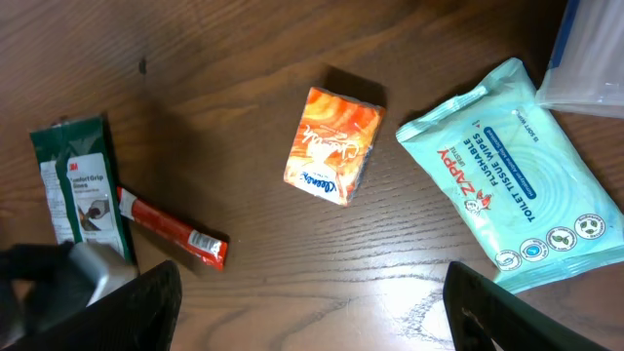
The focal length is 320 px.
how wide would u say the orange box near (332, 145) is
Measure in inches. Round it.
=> 2 inches.
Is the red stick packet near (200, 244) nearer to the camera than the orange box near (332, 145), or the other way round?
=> The orange box.
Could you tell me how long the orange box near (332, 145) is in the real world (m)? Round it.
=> 0.07 metres.
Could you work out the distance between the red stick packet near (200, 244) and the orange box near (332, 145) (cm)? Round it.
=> 18 centimetres.
